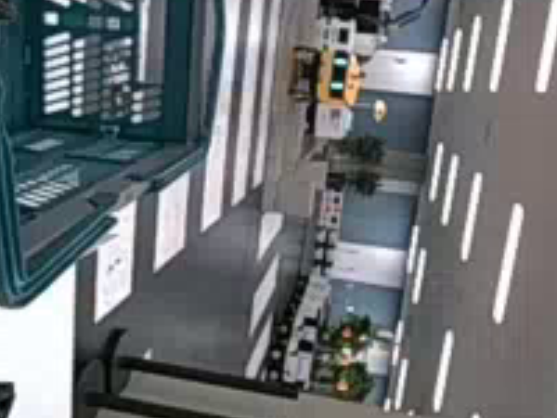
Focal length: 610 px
- the point at <444, 411> observed depth: 8.3 m.
- depth to the point at <533, 293>: 5.5 m.
- Euclidean the point at <413, 71>–the point at <444, 411>: 6.5 m.
- the point at <363, 6> distance from the point at <533, 293>: 5.3 m.
